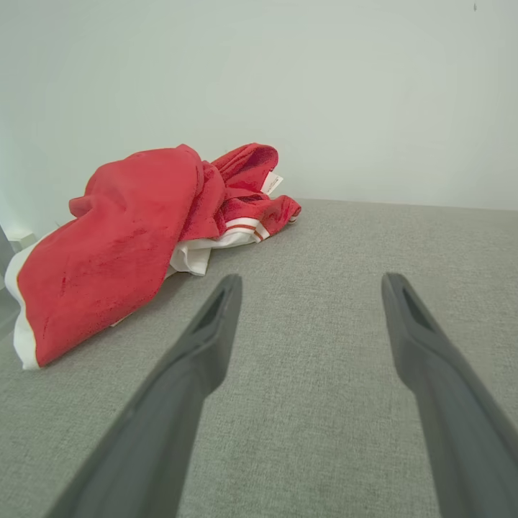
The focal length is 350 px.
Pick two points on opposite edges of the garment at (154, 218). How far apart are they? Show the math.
Actual span ~ 30.3 cm
Endpoints: (16, 298), (275, 149)
Span in pixels = sqrt((275 - 16)**2 + (298 - 149)**2) = 299 px
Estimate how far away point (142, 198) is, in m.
0.297
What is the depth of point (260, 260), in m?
0.360
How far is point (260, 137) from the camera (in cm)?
65.3
